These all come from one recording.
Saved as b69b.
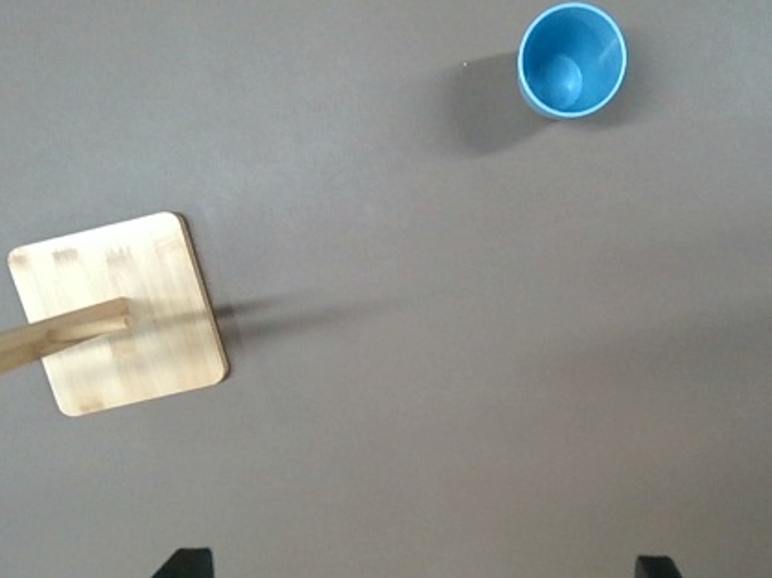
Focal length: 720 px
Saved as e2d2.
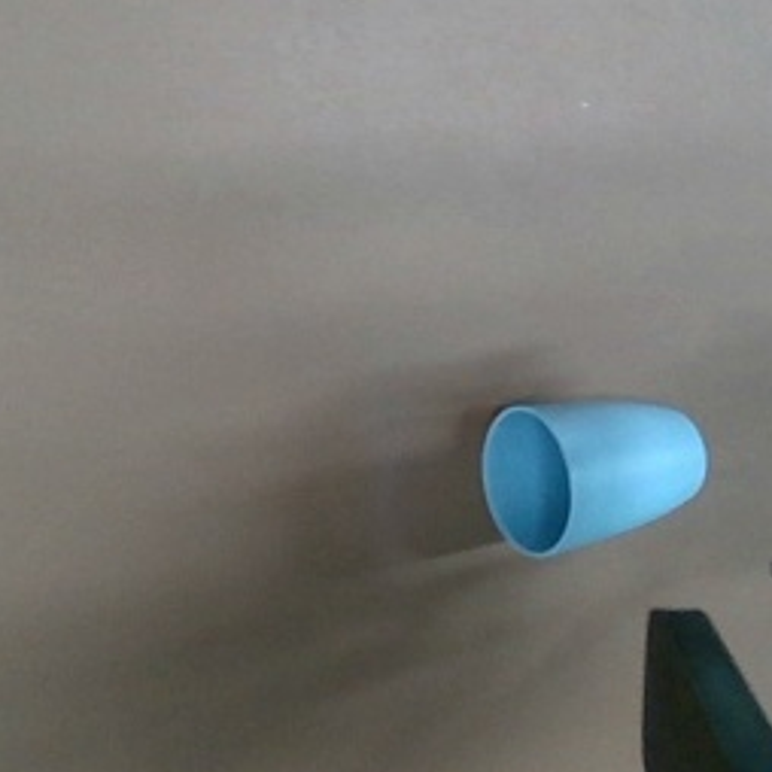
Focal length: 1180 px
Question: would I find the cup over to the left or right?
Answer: right

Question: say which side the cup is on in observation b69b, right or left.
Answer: right

